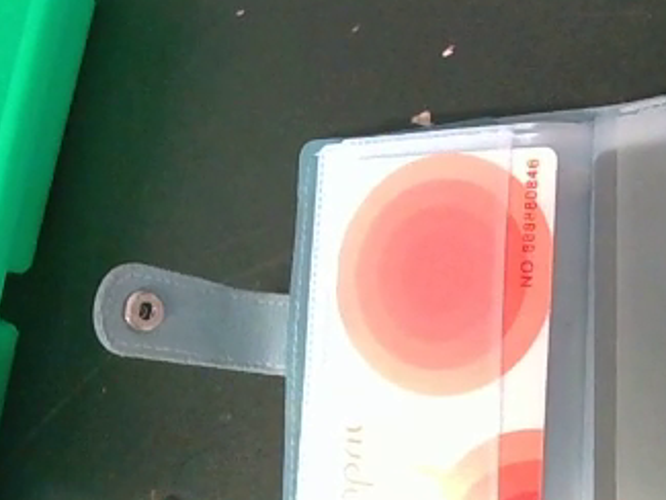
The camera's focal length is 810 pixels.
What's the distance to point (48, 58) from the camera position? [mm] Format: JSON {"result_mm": 262}
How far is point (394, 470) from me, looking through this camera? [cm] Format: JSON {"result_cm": 17.6}
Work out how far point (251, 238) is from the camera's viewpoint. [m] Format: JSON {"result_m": 0.232}
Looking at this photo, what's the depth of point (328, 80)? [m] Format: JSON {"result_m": 0.223}
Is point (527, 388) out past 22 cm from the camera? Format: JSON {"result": false}
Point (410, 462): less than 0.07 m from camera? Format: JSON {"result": false}
